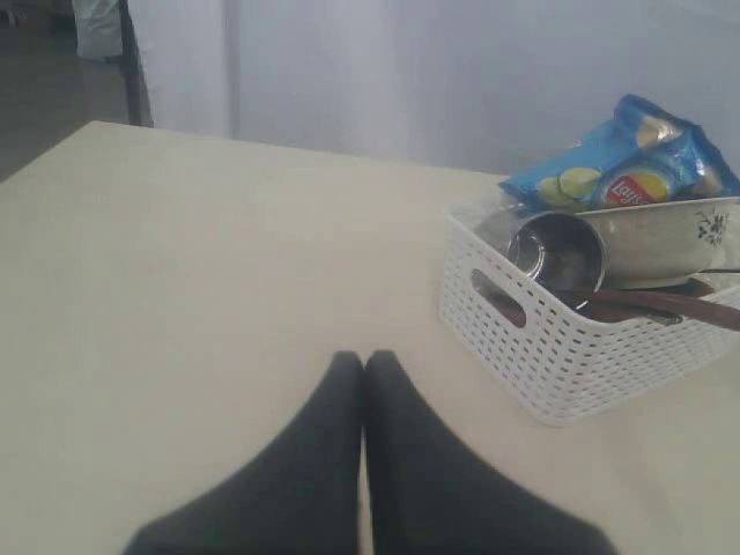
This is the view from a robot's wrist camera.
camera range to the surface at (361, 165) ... 676 millimeters.
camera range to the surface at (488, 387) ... 381 millimeters.
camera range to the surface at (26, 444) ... 300 millimeters.
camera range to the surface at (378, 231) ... 548 millimeters.
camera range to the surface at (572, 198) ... 401 millimeters.
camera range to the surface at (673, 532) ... 305 millimeters.
